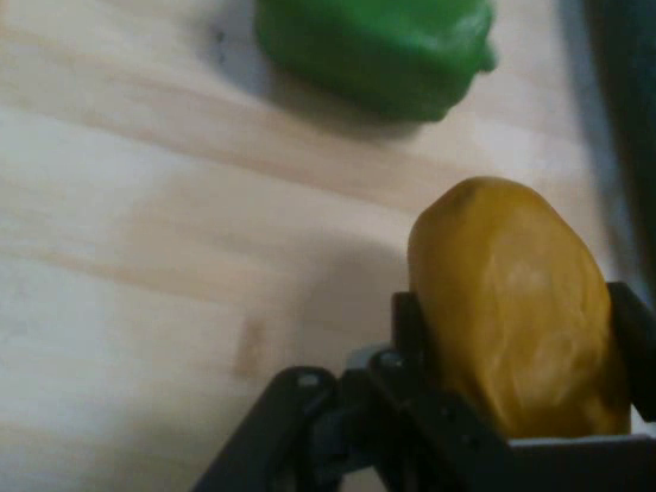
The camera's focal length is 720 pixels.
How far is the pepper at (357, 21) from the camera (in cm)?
24.1
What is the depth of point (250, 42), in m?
0.27
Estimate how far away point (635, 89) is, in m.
0.28
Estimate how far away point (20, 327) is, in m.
0.22
